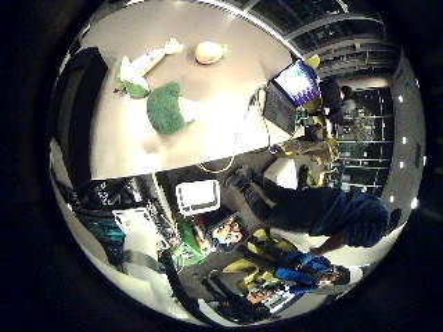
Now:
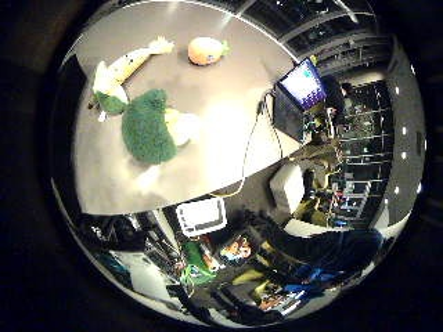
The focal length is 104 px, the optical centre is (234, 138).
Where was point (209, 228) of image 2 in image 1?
[204, 209]
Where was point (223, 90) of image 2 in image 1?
[222, 84]
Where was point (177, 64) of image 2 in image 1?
[186, 62]
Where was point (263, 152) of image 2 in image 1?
[252, 137]
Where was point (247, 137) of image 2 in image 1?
[238, 123]
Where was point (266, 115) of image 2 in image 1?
[257, 107]
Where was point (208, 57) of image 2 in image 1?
[210, 58]
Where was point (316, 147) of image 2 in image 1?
[310, 143]
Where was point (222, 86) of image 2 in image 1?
[221, 81]
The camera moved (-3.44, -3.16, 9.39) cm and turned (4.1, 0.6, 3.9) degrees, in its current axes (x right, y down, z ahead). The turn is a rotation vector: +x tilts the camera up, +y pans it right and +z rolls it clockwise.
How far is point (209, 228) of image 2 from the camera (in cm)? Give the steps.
Match in image 1: (204, 209)
Lens distortion: too large to triangulate
Estimated depth ≈ 68.1 cm
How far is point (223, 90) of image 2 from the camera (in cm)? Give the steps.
Match in image 1: (222, 84)
Lens distortion: small
Without the rotation = (222, 84) rotated by (-4.1, -0.6, -3.9) degrees = (218, 94)
Shift in x = 218 - 223 = -5 px, too small to triangulate
Estimated depth ≈ 32.9 cm
